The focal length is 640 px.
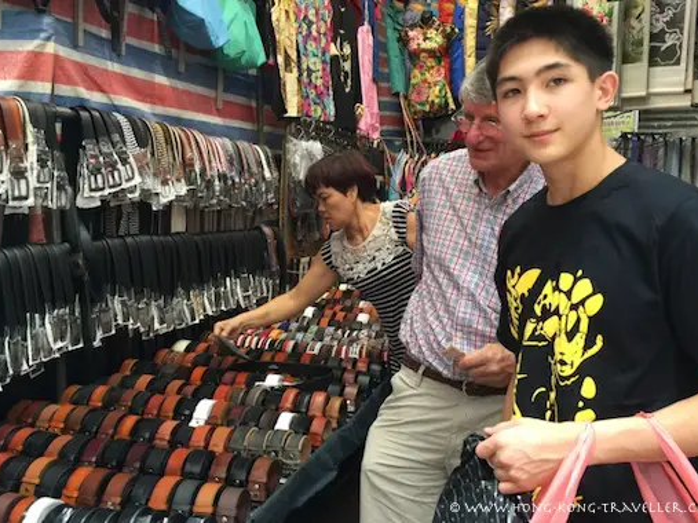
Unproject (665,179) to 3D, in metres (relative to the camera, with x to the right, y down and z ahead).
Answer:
(0.42, -0.11, 0.88)

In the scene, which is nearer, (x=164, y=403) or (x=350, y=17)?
(x=164, y=403)

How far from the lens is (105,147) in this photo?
77.2 inches

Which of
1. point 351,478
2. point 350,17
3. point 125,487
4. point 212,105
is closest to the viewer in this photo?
point 125,487

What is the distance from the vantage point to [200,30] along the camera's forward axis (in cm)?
258

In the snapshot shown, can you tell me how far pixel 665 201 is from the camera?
2.78 ft

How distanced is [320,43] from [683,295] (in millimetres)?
3409

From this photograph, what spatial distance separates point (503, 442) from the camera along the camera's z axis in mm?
810

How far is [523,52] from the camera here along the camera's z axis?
0.93 meters

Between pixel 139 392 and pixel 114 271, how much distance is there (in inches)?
15.8

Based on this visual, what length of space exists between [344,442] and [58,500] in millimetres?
884

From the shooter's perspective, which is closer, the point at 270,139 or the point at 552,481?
the point at 552,481

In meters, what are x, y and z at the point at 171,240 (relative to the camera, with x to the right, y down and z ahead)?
(-0.65, -0.08, 2.33)

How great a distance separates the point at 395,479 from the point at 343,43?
10.8ft

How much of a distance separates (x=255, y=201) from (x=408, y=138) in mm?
2962

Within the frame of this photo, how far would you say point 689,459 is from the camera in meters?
0.87

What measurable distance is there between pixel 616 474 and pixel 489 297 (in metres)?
0.73

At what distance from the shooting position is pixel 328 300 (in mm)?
3666

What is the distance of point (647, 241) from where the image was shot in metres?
0.85

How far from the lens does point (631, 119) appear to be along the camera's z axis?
12.4 feet

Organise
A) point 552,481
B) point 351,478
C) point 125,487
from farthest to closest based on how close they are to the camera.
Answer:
point 351,478 → point 125,487 → point 552,481

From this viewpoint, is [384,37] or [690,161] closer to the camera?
[690,161]

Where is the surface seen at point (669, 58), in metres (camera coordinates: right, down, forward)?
(1.93, -1.22, 3.97)
